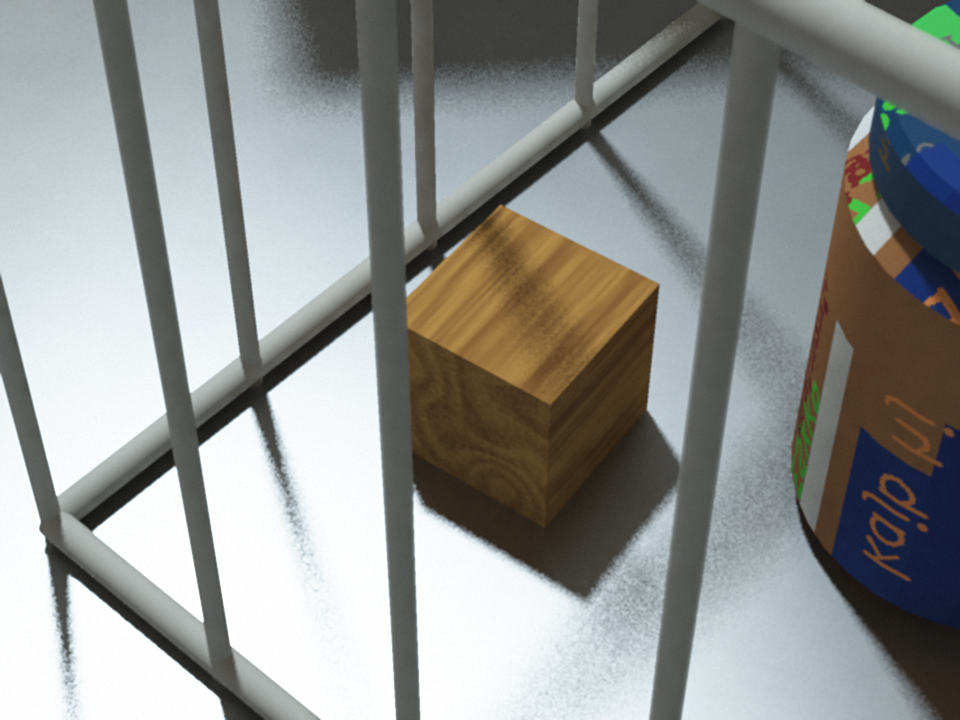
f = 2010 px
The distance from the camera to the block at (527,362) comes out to 36.9 cm.
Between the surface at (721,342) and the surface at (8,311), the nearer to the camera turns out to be the surface at (721,342).
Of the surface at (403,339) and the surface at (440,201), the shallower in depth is the surface at (403,339).
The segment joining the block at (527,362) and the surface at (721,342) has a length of 16.7 cm.
